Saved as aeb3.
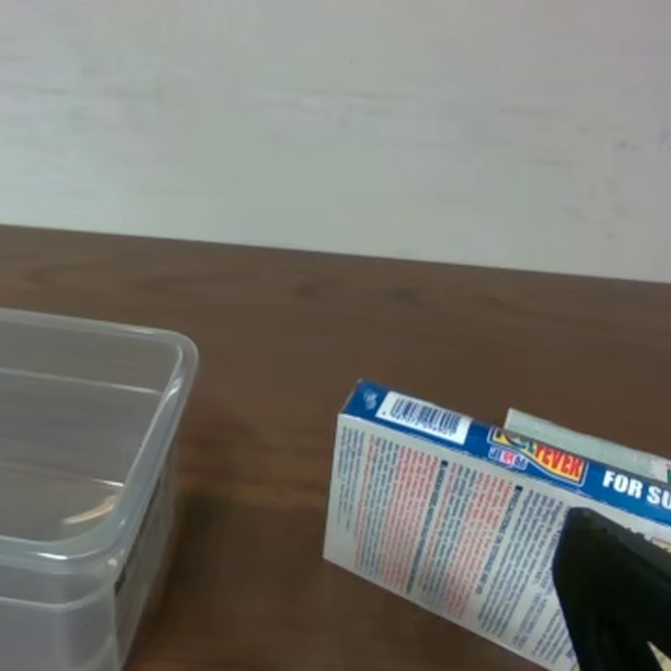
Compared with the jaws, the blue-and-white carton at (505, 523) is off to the right.
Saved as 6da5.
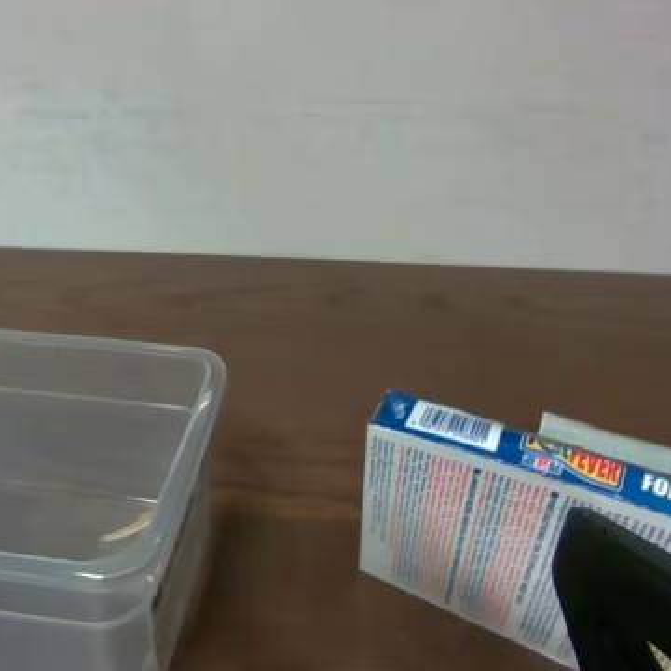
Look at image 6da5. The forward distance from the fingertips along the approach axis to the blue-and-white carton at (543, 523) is 4 inches.
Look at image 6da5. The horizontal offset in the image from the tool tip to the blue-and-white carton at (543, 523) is 4 inches right.
